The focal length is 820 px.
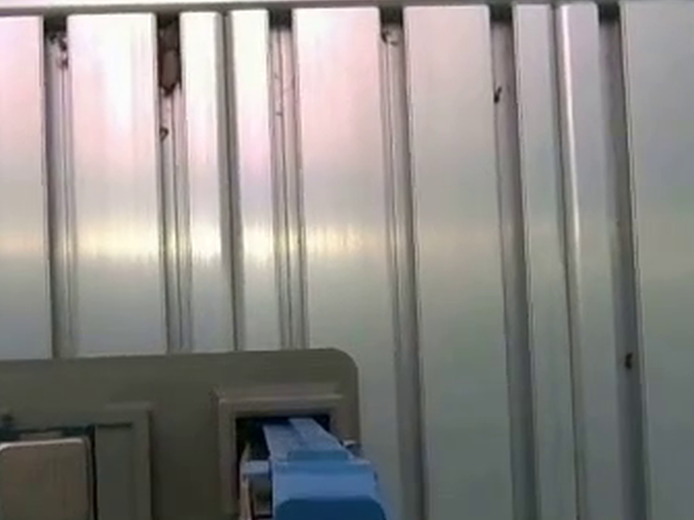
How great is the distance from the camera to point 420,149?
302mm

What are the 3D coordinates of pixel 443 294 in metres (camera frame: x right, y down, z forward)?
(0.034, 0.012, 0.297)

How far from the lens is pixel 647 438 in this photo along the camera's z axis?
300 millimetres

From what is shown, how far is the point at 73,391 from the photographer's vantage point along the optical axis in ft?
0.872

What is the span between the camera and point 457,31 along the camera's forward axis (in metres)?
0.308

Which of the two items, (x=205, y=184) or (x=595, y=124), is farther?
(x=595, y=124)

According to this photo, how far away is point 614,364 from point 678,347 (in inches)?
0.96

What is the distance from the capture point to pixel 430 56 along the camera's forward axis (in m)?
0.306

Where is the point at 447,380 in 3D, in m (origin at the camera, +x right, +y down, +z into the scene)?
(0.035, 0.043, 0.293)

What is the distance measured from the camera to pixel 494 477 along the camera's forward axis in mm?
291

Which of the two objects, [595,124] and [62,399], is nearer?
[62,399]

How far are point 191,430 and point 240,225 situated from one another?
2.89 inches

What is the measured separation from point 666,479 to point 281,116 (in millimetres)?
190

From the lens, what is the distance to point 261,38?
0.297 metres

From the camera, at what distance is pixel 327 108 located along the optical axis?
29.8cm

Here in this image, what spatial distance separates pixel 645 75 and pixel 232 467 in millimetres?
205

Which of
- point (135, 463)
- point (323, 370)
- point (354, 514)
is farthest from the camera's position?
point (323, 370)

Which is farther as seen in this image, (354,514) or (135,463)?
(135,463)

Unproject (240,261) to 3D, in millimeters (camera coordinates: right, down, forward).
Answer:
(-38, 1, 288)

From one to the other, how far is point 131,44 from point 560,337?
185 mm

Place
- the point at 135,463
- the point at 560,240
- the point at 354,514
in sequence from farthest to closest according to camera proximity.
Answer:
the point at 560,240
the point at 135,463
the point at 354,514

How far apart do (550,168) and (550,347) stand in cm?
6.5

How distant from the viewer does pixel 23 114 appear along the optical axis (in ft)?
0.932
